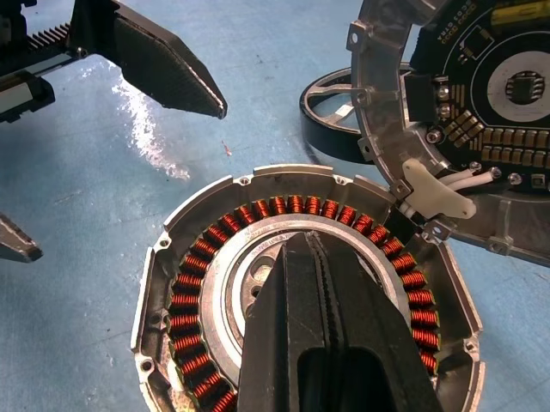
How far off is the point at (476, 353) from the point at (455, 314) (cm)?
1.2 centimetres.

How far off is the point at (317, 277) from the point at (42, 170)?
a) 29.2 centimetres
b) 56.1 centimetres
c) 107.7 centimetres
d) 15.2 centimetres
d

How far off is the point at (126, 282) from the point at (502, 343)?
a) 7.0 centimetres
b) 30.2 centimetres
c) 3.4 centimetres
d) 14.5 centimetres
d

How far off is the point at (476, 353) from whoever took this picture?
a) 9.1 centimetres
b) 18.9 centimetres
a

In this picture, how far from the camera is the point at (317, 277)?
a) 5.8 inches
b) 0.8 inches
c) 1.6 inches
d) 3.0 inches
d

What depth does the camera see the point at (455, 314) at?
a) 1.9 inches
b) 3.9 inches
b

